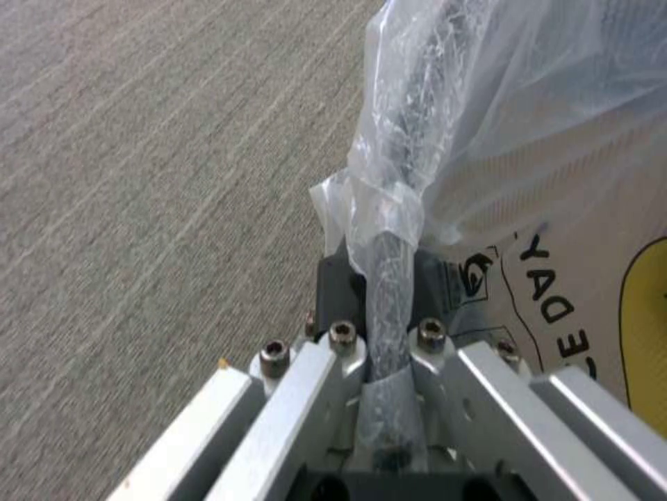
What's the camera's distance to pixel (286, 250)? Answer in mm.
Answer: 473
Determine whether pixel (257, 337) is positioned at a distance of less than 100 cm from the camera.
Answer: yes
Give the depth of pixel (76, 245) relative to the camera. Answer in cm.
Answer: 45.3
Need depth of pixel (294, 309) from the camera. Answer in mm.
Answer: 435
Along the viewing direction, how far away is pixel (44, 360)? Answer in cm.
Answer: 38.7
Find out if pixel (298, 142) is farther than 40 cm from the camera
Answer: yes
